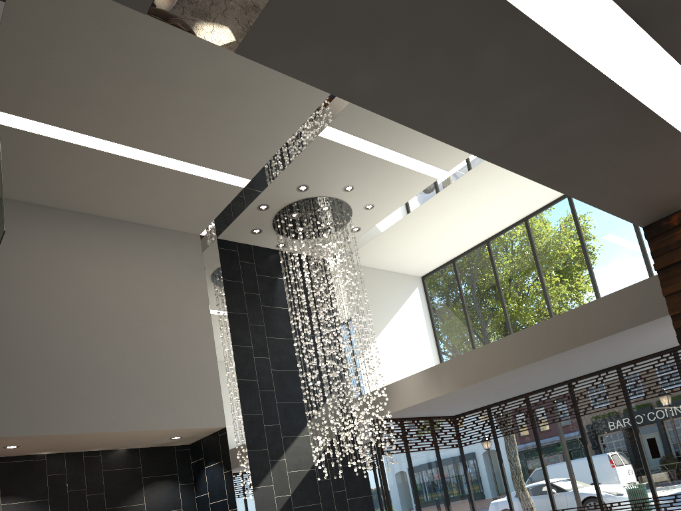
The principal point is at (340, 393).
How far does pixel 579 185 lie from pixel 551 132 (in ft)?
2.15

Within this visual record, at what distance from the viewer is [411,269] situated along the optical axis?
39.3ft

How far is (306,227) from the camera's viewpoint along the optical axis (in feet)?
29.4

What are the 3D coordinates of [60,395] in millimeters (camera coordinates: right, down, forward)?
(-3496, 28, 7170)

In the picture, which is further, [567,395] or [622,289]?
[567,395]

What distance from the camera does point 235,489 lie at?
27.3ft

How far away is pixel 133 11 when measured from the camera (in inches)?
203

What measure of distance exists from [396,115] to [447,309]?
9.85 metres

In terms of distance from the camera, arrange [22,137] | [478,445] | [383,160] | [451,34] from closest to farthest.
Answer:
[451,34] < [22,137] < [383,160] < [478,445]

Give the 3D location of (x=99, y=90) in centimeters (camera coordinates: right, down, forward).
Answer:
(-251, -315, 597)

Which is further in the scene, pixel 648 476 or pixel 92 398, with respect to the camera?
pixel 648 476

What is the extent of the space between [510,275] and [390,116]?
356 inches

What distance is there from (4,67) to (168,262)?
3415 mm

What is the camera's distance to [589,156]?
2.93m

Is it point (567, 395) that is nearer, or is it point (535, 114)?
point (535, 114)

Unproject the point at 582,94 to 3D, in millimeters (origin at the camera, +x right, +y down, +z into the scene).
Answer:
(1032, -1273, 2447)

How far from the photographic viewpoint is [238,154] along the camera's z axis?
7357 millimetres

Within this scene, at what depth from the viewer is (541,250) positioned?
10345 millimetres

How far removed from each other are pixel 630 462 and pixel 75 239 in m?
8.95

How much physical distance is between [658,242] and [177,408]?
20.5 feet

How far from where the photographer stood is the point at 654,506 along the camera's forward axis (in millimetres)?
8881

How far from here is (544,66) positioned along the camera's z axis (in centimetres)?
224

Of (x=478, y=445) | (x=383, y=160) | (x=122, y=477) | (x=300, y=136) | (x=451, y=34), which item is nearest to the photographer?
(x=451, y=34)
